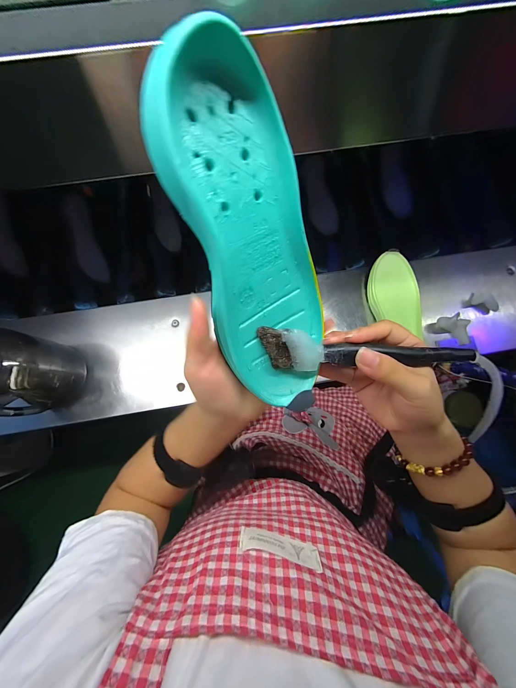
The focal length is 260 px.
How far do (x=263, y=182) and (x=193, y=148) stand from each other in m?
0.046

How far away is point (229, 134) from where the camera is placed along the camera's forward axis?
149mm

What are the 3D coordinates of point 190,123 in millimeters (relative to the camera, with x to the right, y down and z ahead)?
(-36, -117, 138)

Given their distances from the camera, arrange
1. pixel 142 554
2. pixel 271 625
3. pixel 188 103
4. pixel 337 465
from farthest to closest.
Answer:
pixel 337 465
pixel 142 554
pixel 271 625
pixel 188 103

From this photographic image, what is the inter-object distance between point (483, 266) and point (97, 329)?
925 mm

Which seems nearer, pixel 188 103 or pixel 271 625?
pixel 188 103

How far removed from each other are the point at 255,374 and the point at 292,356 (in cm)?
3.2

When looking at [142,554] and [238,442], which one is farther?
[238,442]

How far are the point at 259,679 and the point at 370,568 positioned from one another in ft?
0.373

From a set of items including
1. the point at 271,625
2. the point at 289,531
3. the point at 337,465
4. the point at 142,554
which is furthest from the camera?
the point at 337,465

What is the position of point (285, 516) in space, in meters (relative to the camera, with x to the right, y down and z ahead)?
(0.027, 0.169, 0.253)

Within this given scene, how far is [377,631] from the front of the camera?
0.170 meters

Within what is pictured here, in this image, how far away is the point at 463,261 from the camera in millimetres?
629

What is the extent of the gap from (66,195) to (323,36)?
2.052ft

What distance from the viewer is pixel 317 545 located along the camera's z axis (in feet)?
0.741

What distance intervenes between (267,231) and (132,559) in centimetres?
26.5

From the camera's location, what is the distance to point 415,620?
0.607 ft

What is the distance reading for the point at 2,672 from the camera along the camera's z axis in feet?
0.429

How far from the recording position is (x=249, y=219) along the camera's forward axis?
0.169 metres

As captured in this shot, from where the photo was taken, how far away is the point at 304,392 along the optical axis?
218 millimetres

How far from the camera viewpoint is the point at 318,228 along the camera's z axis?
26.28 inches

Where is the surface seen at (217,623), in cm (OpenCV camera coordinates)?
(-2.5, 16.9, 15.7)

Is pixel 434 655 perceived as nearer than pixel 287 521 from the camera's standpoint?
Yes
